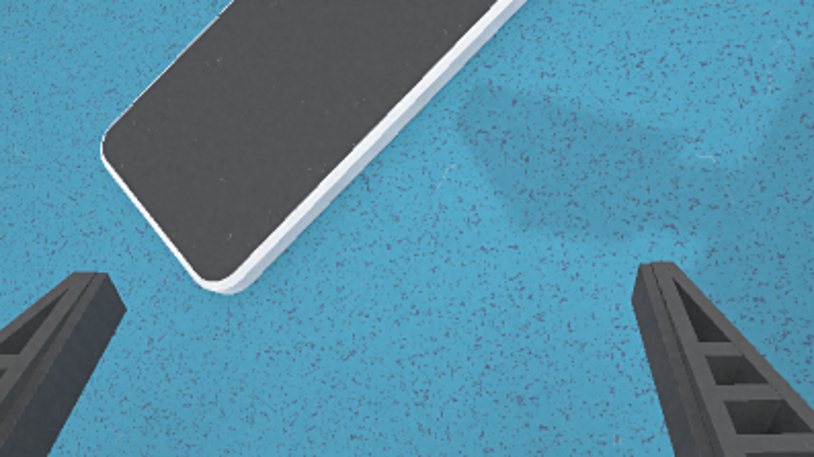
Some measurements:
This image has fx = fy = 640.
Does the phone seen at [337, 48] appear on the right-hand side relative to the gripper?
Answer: No
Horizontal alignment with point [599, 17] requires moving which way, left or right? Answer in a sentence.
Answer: I'd say right.
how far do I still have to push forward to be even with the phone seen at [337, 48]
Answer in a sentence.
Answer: I'd say 3.7 in.
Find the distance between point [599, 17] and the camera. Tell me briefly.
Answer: 6.5 in from the camera.
